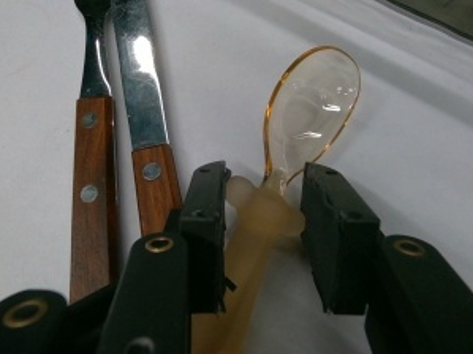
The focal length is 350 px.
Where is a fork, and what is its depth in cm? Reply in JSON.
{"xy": [95, 179], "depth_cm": 11.2}
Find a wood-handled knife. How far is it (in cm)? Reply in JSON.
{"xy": [155, 179], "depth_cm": 11.0}
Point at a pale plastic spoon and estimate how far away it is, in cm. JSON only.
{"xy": [317, 90], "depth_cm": 9.9}
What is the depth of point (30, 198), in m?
0.121
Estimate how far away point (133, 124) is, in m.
0.120
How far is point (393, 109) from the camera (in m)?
0.118
